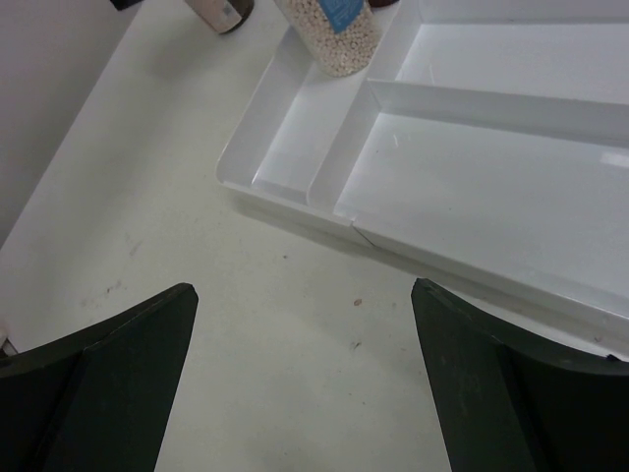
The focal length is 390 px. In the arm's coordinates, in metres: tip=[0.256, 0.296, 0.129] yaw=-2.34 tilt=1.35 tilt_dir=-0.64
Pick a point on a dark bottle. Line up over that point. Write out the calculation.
Dark bottle: pixel (223, 15)
Where the gripper would land: (394, 337)
Error right in the image ≈ -0.148 m
Error up in the image ≈ 0.358 m
Image right, in the arm's axes = (cos(yaw), sin(yaw)) = (cos(-2.34), sin(-2.34)) = (-0.696, -0.718)
Image up, in the arm's axes = (-sin(yaw), cos(yaw)) = (0.718, -0.696)
Move = error right × image right + error up × image up = -0.148 × (-0.696, -0.718) + 0.358 × (0.718, -0.696) = (0.360, -0.143) m
Goal = tip + move = (0.256, 0.296) + (0.360, -0.143) = (0.616, 0.153) m
Distance to move = √(0.360² + (-0.143)²) = 0.387 m
Lined up before the move (within 0.02 m)? 0.387 ≥ 0.02, so no
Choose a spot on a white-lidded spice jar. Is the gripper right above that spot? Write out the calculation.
White-lidded spice jar: pixel (339, 31)
Where the gripper would land: (394, 337)
Error right in the image ≈ -0.003 m
Error up in the image ≈ 0.213 m
Image right, in the arm's axes = (cos(yaw), sin(yaw)) = (cos(-2.34), sin(-2.34)) = (-0.696, -0.718)
Image up, in the arm's axes = (-sin(yaw), cos(yaw)) = (0.718, -0.696)
Move = error right × image right + error up × image up = -0.003 × (-0.696, -0.718) + 0.213 × (0.718, -0.696) = (0.155, -0.146) m
Goal = tip + move = (0.256, 0.296) + (0.155, -0.146) = (0.411, 0.150) m
Distance to move = √(0.155² + (-0.146)²) = 0.213 m
Lined up (within 0.02 m)? 0.213 ≥ 0.02, so no
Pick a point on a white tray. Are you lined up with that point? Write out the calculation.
White tray: pixel (473, 152)
Where the gripper would land: (394, 337)
Error right in the image ≈ 0.065 m
Error up in the image ≈ 0.108 m
Image right, in the arm's axes = (cos(yaw), sin(yaw)) = (cos(-2.34), sin(-2.34)) = (-0.696, -0.718)
Image up, in the arm's axes = (-sin(yaw), cos(yaw)) = (0.718, -0.696)
Move = error right × image right + error up × image up = 0.065 × (-0.696, -0.718) + 0.108 × (0.718, -0.696) = (0.032, -0.122) m
Goal = tip + move = (0.256, 0.296) + (0.032, -0.122) = (0.288, 0.174) m
Distance to move = √(0.032² + (-0.122)²) = 0.126 m
Lined up (within 0.02 m)? 0.126 ≥ 0.02, so no
